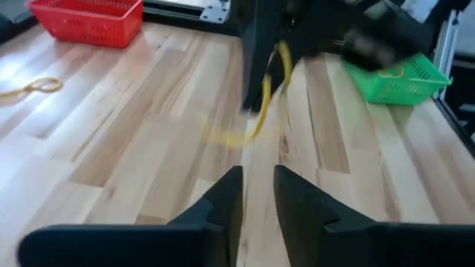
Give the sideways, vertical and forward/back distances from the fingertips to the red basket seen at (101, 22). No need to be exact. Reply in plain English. Using the gripper's own axes, the move from the fingertips to the red basket seen at (101, 22) is 9 in to the left, 4 in up and 13 in forward.
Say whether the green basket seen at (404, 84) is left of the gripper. no
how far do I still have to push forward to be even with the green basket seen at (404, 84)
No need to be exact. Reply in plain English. The along-axis distance from the fingertips to the green basket seen at (404, 84) works out to 10 in.
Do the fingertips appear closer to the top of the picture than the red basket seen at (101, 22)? No.
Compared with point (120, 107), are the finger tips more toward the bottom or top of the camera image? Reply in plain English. The finger tips are nearer the bottom of the camera image than point (120, 107).
